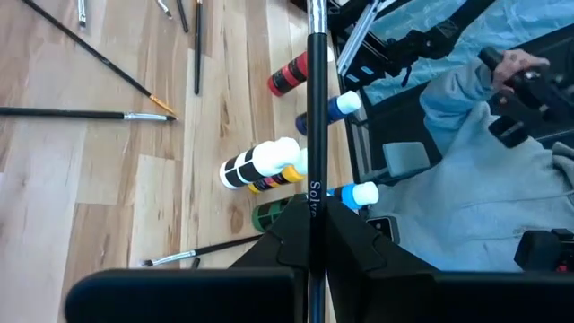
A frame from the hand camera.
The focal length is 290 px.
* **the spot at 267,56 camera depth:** 17.6 inches
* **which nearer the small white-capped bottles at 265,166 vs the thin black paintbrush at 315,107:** The thin black paintbrush
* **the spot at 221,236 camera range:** 12.2 inches
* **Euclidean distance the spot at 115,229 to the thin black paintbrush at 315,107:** 9.0 inches
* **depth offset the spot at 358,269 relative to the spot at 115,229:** -7.2 inches
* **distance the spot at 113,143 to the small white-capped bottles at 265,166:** 5.5 inches
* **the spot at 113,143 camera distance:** 10.2 inches
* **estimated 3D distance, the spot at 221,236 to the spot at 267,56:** 11.1 inches
